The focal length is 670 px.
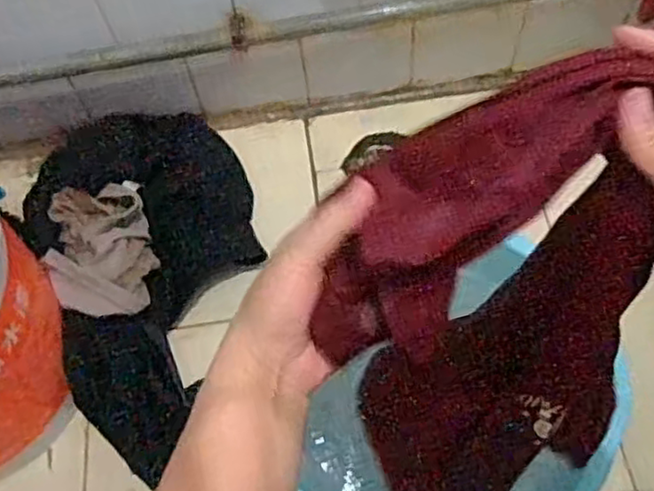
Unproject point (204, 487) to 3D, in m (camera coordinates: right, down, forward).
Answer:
(-0.057, 0.112, 0.318)

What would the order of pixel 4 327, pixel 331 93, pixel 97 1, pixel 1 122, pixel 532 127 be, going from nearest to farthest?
pixel 532 127
pixel 4 327
pixel 97 1
pixel 1 122
pixel 331 93

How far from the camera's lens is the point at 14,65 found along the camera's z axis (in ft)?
2.695

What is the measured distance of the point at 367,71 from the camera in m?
0.943

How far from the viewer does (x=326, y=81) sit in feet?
3.140

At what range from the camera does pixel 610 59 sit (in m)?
0.317

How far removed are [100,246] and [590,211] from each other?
21.01 inches

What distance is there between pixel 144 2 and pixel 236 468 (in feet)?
2.027

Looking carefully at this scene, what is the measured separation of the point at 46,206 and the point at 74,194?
0.118ft

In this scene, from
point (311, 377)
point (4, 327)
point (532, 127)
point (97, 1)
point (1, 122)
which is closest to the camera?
point (532, 127)

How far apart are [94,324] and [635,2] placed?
0.714 metres

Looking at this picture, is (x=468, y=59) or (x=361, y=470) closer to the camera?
(x=361, y=470)

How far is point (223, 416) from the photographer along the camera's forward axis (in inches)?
13.32

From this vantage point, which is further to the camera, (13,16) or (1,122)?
(1,122)

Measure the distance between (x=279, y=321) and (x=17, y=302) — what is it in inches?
15.28

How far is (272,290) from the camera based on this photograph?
1.167 feet

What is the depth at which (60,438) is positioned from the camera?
784mm

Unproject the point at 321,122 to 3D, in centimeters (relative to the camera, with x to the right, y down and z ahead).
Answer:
(-0.7, -17.7, 95.7)

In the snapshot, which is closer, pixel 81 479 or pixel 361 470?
pixel 361 470

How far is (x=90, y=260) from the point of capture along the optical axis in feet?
2.443

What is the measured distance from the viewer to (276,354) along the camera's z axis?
0.355 meters

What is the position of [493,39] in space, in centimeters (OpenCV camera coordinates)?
(22.4, -27.7, 88.6)

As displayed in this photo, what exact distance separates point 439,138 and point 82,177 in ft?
2.108
